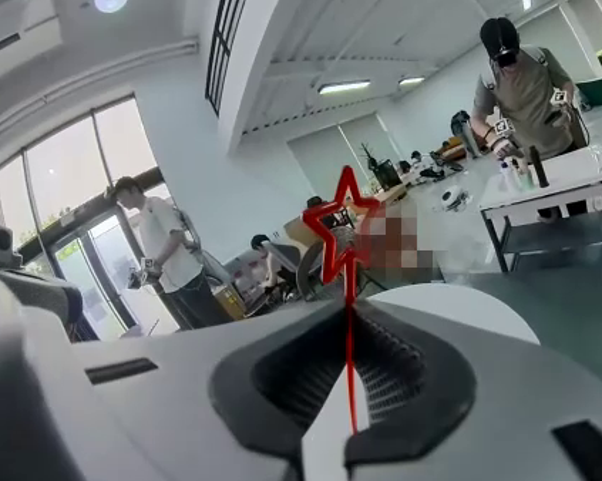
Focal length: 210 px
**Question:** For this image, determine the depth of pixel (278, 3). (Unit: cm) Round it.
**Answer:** 99

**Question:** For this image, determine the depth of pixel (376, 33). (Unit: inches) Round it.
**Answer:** 76

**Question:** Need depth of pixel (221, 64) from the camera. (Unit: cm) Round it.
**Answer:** 244

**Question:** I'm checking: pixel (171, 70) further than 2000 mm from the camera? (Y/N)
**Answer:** Y

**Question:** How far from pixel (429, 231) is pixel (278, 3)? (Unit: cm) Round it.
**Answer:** 293

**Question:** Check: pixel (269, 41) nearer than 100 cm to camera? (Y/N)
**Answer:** N

